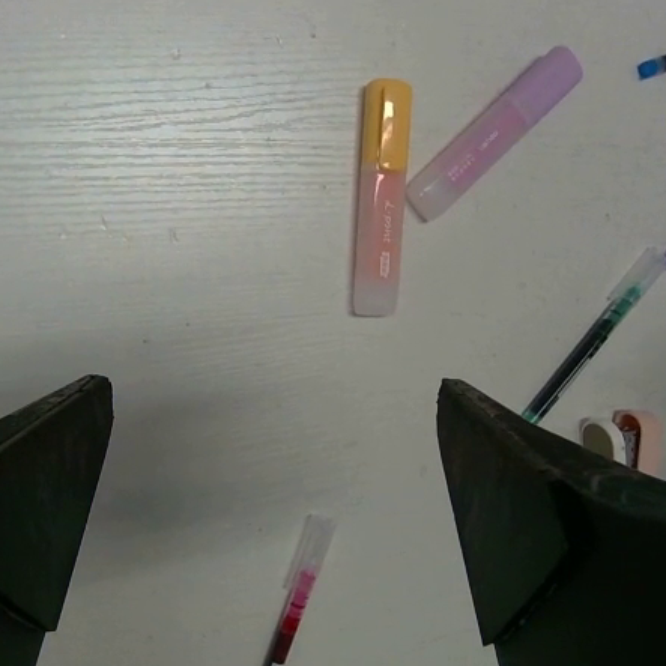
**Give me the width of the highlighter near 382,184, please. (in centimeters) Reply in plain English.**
My estimate is 2.4 cm.

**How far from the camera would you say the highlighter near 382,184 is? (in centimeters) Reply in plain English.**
Approximately 29.3 cm.

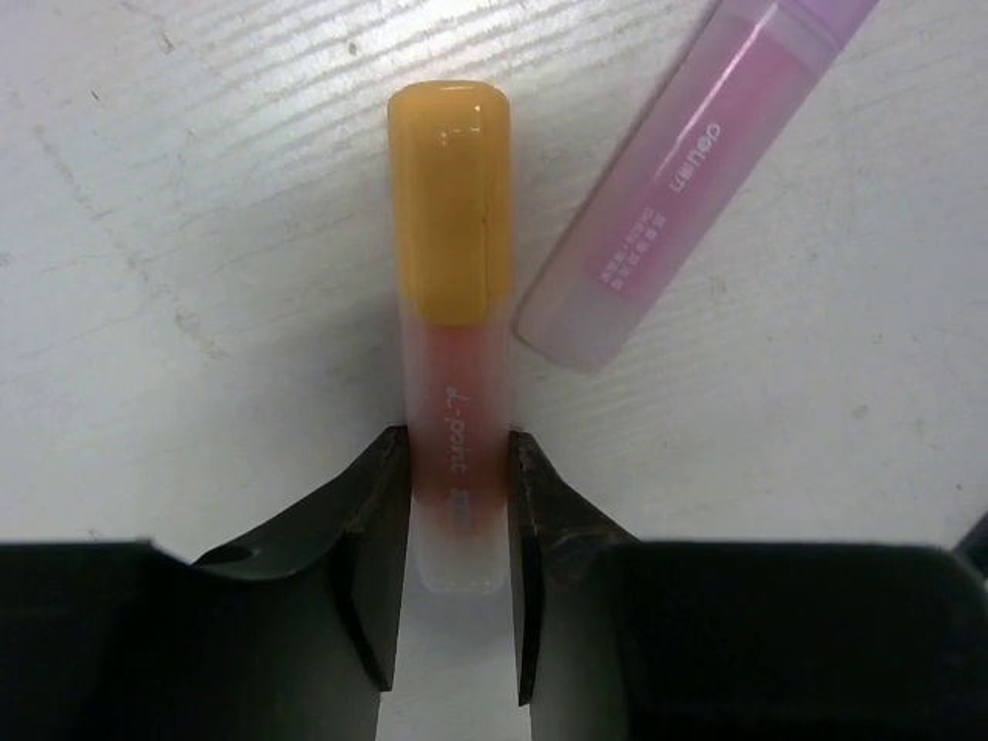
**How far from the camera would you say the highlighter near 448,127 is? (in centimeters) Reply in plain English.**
Approximately 10.9 cm.

